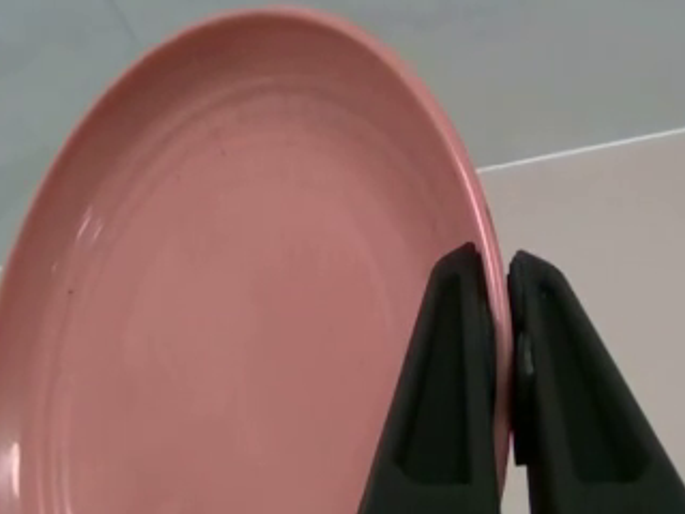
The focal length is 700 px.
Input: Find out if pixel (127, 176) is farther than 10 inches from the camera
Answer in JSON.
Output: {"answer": false}
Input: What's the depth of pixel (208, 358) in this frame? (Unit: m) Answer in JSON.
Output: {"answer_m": 0.177}
